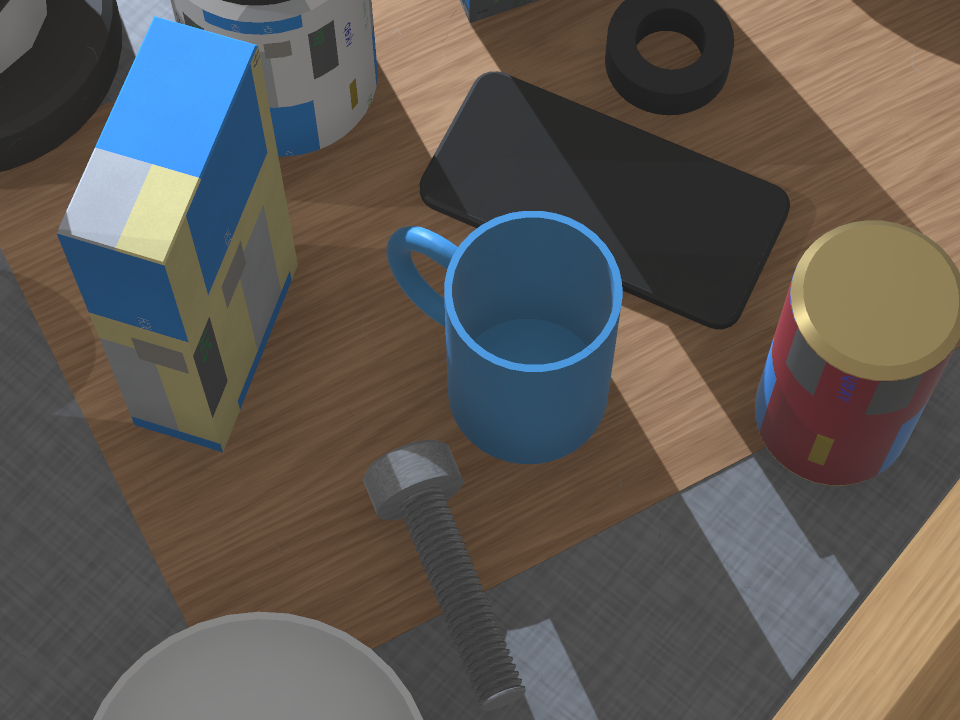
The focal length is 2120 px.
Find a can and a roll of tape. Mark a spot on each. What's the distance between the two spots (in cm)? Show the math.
Can: pixel (857, 351), depth ≈ 78.1 cm
Roll of tape: pixel (662, 82), depth ≈ 94.5 cm
Difference across the image ≈ 13.3 cm
Depth difference = 94.5 - 78.1 = 16.4 cm
Distance = sqrt(difference across the image^2 + depth difference^2) = sqrt(13.3^2 + 16.4^2) = 21.1 cm
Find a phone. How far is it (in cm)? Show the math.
Location: (616, 186)
Edges: (447, 130), (764, 265)
Apparent span = sqrt((764 - 447)^2 + (265 - 130)^2) = 345 px
Real span ≈ 15.3 cm
Depth = focal length * real span / apparent span = 2120 * 15.3 / 345 = 94.0 cm
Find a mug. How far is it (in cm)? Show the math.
Location: (522, 317)
Edges: (447, 357), (621, 283)
Apparent span = sqrt((621 - 447)^2 + (357 - 283)^2) = 189 px
Real span ≈ 7.5 cm
Depth = focal length * real span / apparent span = 2120 * 7.5 / 189 = 84.1 cm
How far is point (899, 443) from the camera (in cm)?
86.1
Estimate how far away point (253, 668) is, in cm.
84.7
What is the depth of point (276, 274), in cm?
89.6
